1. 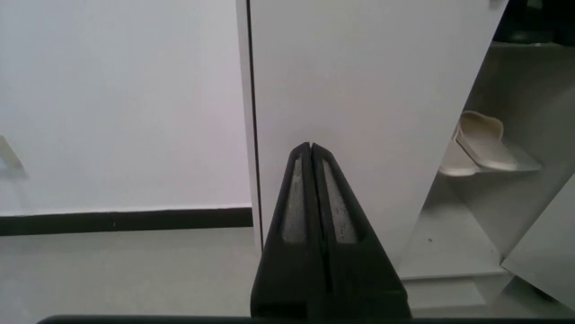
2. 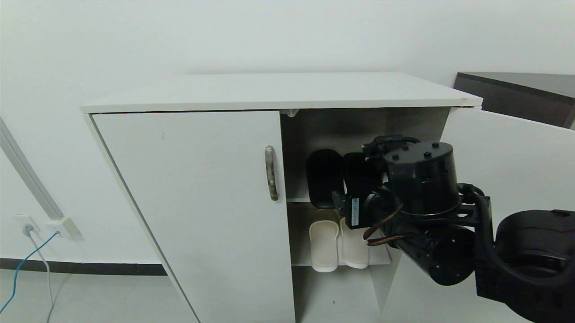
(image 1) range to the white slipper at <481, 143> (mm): 475
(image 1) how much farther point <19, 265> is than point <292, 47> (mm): 407
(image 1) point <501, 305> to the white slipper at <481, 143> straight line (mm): 386
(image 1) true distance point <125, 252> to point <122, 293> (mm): 96
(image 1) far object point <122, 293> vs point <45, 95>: point <122, 293>
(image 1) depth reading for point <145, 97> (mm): 529
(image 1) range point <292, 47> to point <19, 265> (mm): 798
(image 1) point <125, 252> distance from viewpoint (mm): 678
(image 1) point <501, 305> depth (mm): 619
